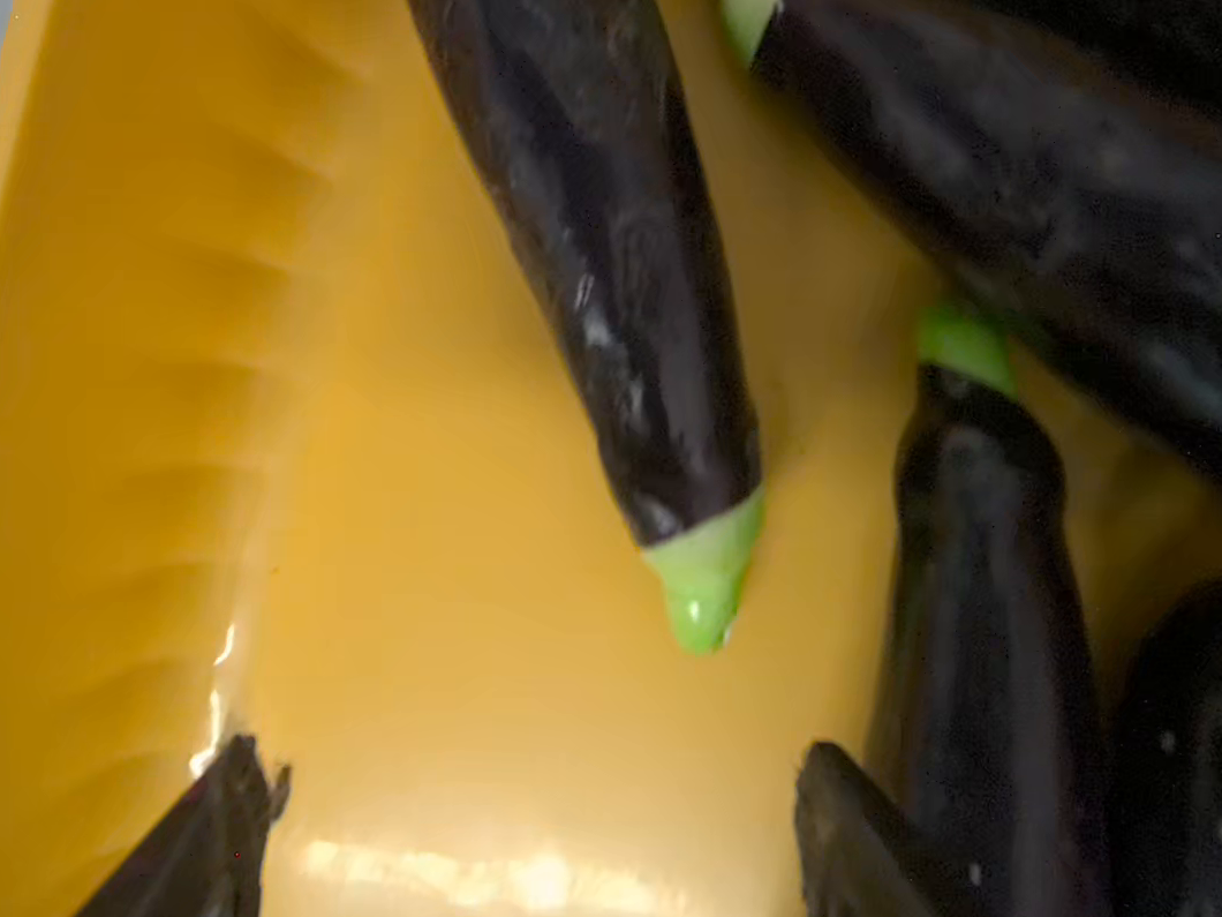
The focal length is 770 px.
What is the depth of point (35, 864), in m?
0.149
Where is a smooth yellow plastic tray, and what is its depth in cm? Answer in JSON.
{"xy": [255, 500], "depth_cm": 17.3}
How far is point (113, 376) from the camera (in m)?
0.137
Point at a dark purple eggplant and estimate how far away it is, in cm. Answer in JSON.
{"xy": [538, 24], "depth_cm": 11.7}
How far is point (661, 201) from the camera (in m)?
0.118
